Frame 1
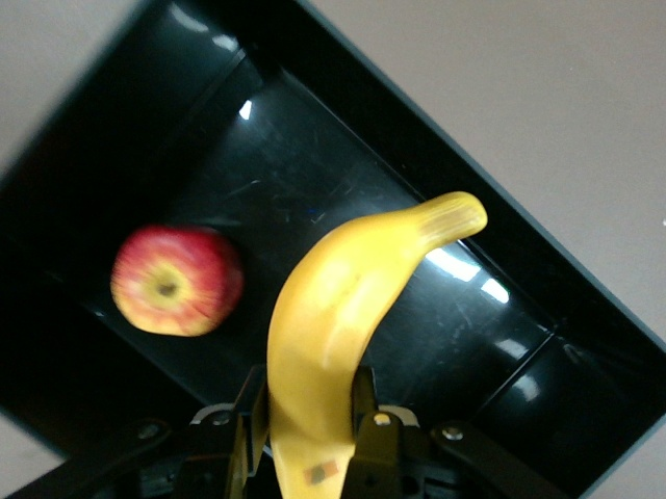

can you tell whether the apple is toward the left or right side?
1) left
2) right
1
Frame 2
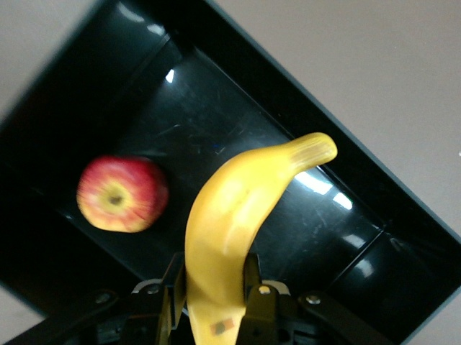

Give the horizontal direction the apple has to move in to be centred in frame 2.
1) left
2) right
2
